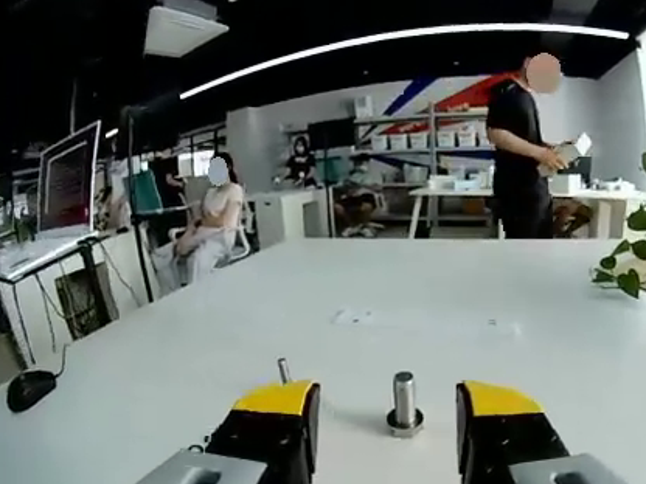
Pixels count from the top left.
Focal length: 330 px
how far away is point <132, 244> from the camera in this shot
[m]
1.915 m
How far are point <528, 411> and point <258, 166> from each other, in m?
5.515 m
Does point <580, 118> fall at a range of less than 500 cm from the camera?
Yes
